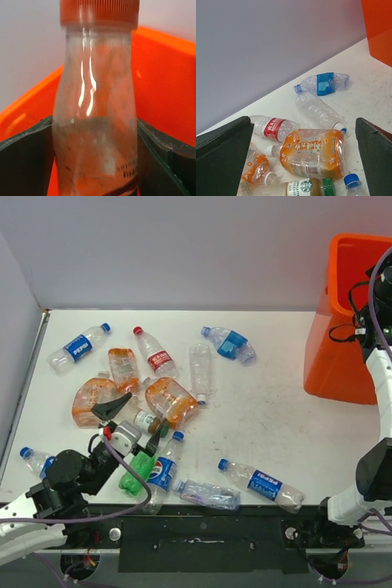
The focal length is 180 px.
how much further does the gripper need to advance to be level with the orange-tinted bottle at <314, 153>
In cm, please.
Answer: 7.3 cm
What's the depth to the green-capped bottle at <307, 187>? In cm, please.
Answer: 34.3 cm
For alignment with the orange-tinted bottle at <314, 153>, is a left correction of the hand required? Yes or no?
Answer: no
Where does the green-capped bottle at <307, 187> sit laterally compared with the fingertips? In cm, please.
Answer: 0.4 cm right
